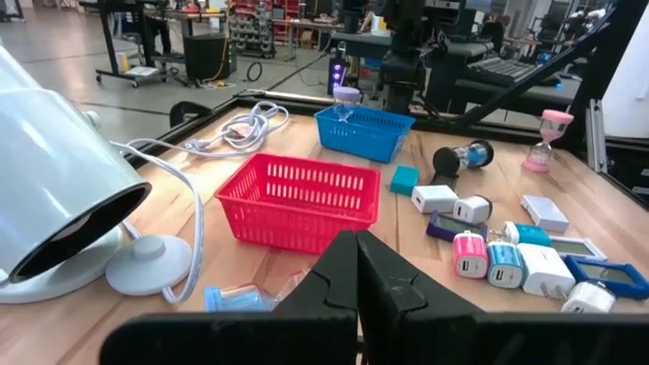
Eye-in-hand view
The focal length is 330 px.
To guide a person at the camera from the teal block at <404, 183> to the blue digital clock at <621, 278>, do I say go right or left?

right

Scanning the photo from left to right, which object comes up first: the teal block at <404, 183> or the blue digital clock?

the teal block

